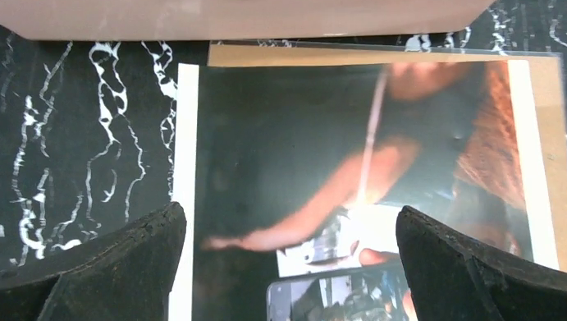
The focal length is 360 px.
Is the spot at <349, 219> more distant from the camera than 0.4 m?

no

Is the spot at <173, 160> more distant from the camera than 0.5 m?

no

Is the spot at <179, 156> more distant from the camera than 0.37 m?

no

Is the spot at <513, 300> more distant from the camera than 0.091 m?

no

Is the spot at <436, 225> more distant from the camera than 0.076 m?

yes

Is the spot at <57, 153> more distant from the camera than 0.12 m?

yes

